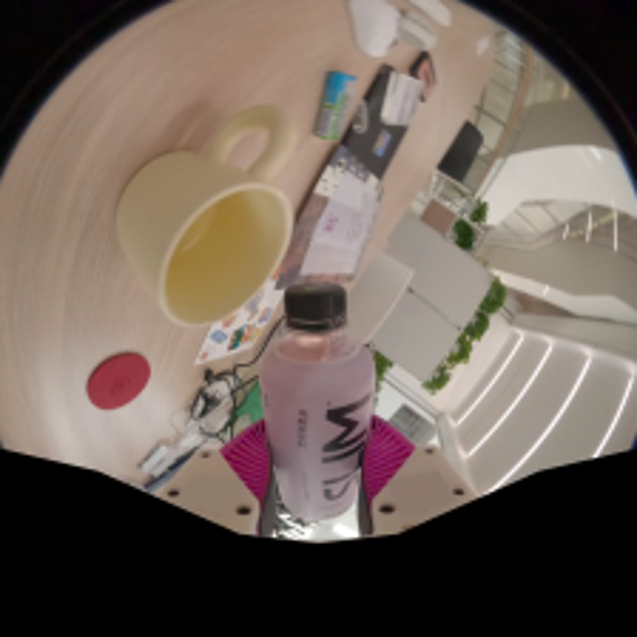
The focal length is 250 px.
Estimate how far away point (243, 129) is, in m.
0.135
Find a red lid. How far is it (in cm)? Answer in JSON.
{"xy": [120, 379], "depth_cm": 19.9}
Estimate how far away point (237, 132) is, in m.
0.136
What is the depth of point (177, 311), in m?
0.131
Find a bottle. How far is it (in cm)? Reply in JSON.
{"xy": [317, 382], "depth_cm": 9.2}
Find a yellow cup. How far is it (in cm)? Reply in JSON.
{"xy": [203, 234], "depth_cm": 17.5}
